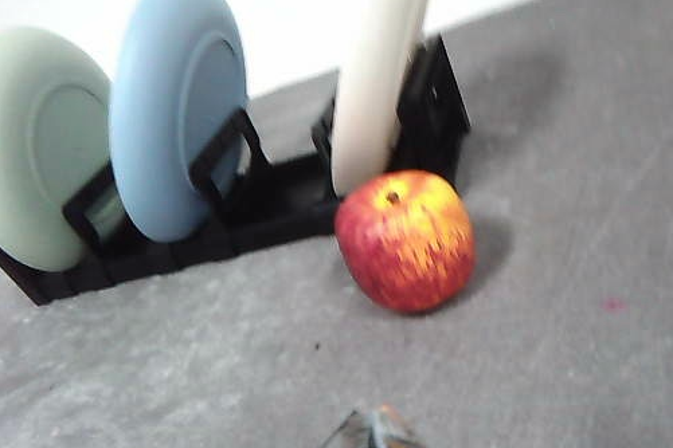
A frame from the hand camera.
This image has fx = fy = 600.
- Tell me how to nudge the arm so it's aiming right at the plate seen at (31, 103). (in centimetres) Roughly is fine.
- 25 cm left, then 5 cm up
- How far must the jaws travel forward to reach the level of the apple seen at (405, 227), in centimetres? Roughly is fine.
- 17 cm
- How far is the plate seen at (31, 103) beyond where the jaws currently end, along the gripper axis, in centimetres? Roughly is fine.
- 36 cm
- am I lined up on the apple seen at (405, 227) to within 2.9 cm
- yes
